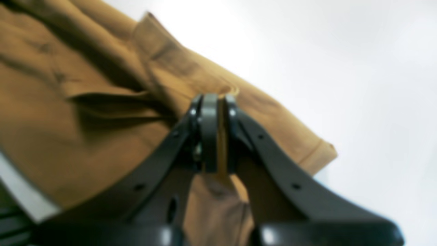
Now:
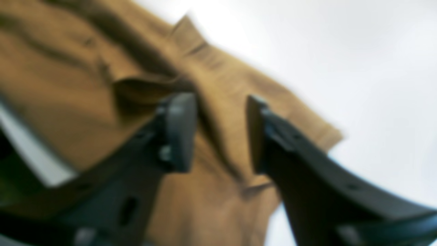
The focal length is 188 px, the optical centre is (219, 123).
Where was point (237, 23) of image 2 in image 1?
[230, 23]
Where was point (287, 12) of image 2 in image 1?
[286, 12]
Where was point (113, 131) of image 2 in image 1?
[86, 149]
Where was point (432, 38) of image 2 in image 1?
out of view
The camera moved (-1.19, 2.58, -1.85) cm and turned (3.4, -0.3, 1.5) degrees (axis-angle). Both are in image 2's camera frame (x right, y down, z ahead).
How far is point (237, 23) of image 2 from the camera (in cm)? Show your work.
In image 1: (230, 23)
Lens distortion: small
Corrected for the turn = (230, 23) rotated by (-3.4, 0.3, -1.5) degrees = (228, 37)
Shift in y = 37 - 23 = 14 px
Pixels from centre = 37 - 123 = -86 px
Depth = (focal length · move down - pixels from centre · move ahead) / shift = (188 · 2.58 - (-86) · (-1.85)) / 14 = (485.04 - 159.1) / 14 = 325.94 / 14 = 23.3 cm
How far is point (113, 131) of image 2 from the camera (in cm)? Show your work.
In image 1: (86, 149)
Lens distortion: small
Corrected for the turn = (86, 149) rotated by (-3.4, 0.3, -1.5) degrees = (87, 164)
Shift in y = 164 - 131 = 33 px
Pixels from centre = 164 - 123 = 41 px
Depth = (focal length · move down - pixels from centre · move ahead) / shift = (188 · 2.58 - 41 · (-1.85)) / 33 = (485.04 - (-75.85)) / 33 = 560.89 / 33 = 17.0 cm
